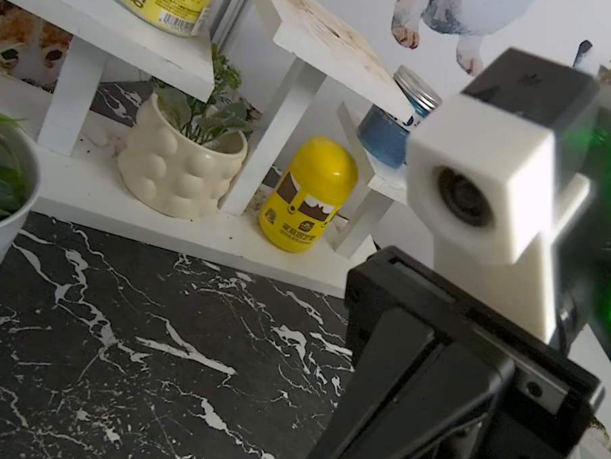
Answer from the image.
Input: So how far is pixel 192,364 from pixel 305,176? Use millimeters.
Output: Looks like 211 mm.
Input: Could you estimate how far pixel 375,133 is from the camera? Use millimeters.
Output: About 496 mm.
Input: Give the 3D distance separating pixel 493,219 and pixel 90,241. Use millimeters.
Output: Close to 410 mm.
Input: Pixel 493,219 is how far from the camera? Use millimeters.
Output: That's 104 mm.
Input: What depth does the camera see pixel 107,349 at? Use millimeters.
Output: It's roughly 381 mm from the lens.
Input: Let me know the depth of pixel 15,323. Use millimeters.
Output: Roughly 364 mm.
